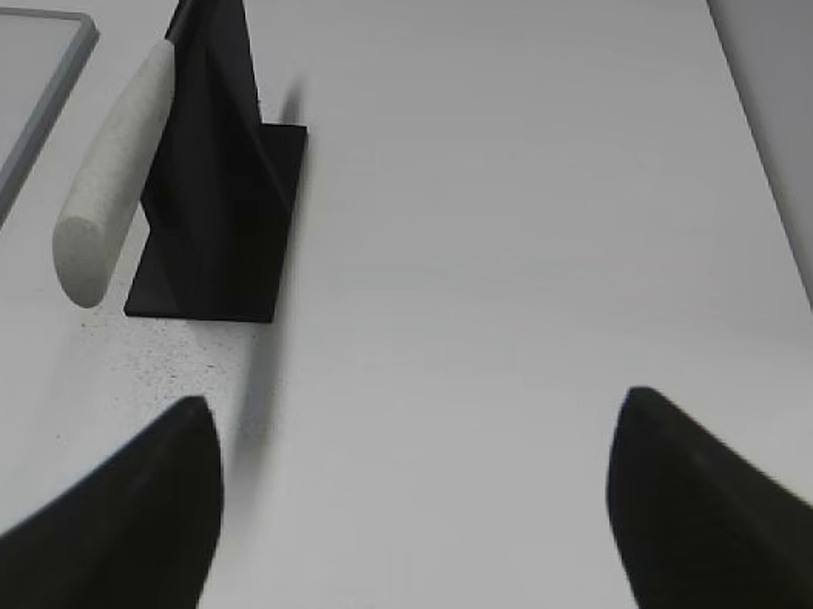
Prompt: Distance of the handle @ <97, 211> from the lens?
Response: 26 cm

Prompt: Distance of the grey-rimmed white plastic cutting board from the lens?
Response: 52 cm

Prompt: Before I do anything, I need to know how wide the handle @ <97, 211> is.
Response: 2 cm

